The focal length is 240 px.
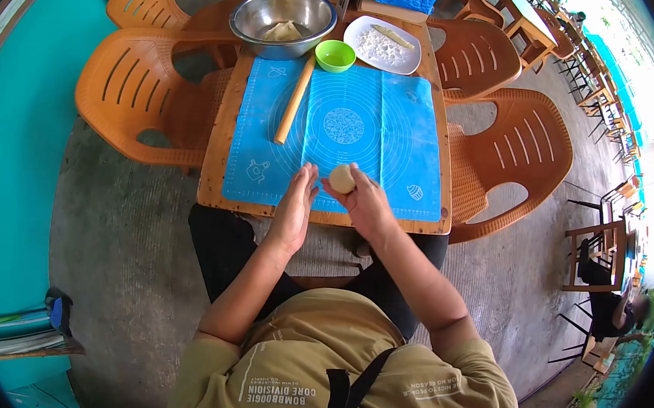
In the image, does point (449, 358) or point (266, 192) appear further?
point (266, 192)

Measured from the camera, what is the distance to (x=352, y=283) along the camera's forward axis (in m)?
0.610

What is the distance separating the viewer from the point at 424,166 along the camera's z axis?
0.545 m

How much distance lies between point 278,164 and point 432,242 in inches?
16.99

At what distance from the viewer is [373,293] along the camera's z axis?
1.875ft

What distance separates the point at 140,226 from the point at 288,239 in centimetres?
109.3

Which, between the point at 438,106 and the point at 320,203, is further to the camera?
the point at 438,106

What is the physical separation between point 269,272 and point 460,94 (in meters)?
0.863

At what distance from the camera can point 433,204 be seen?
0.532m

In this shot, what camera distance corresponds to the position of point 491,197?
1236mm

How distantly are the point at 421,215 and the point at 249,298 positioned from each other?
15.75 inches

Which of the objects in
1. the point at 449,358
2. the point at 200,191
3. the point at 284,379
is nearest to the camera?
the point at 284,379

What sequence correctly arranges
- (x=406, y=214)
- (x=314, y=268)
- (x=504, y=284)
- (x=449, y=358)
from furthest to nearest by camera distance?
(x=504, y=284), (x=314, y=268), (x=406, y=214), (x=449, y=358)

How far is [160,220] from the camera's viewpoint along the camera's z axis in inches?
38.54

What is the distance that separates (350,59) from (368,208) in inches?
15.62

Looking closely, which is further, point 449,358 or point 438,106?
point 438,106

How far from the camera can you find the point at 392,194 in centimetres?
52.4

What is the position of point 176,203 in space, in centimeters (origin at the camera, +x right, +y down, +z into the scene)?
(-72.9, 0.5, 100.8)

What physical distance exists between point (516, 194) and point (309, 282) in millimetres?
1507

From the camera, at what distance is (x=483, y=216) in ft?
4.062

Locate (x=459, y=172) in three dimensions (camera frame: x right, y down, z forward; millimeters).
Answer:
(567, -126, 914)

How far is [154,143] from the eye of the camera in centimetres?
103.1

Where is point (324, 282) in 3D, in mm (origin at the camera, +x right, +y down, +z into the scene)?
(-5, 215, 633)
